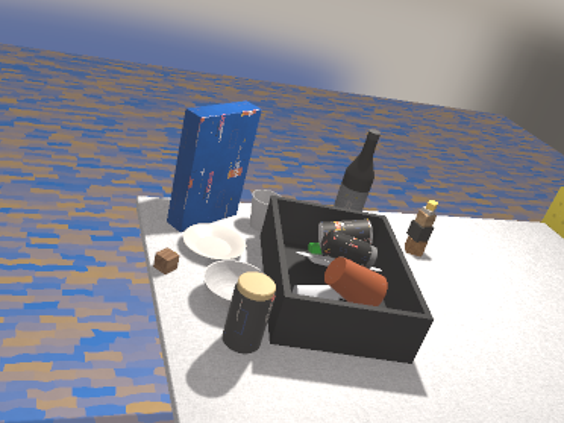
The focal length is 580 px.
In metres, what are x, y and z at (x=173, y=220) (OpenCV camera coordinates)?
(-0.265, 0.022, 1.401)

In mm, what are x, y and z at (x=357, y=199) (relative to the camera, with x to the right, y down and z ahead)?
(191, -30, 1497)

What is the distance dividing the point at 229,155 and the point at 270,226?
0.201 metres

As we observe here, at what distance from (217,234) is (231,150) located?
206mm

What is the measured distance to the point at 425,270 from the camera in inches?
60.24

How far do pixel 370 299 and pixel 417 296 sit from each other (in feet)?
0.333

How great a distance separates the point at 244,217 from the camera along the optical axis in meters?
1.537

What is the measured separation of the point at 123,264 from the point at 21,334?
2.106ft

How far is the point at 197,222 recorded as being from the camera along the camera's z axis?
4.678ft

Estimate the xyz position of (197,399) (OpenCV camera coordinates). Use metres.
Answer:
(-0.143, 0.319, 0.964)

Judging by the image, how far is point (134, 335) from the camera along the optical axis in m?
2.363

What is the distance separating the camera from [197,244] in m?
1.362

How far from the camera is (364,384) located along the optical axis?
110.0 cm

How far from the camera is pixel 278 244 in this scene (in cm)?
122.8

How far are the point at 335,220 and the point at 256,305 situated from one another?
1.602 ft

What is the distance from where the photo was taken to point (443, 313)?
1.378 meters

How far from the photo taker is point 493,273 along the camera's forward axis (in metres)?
1.608
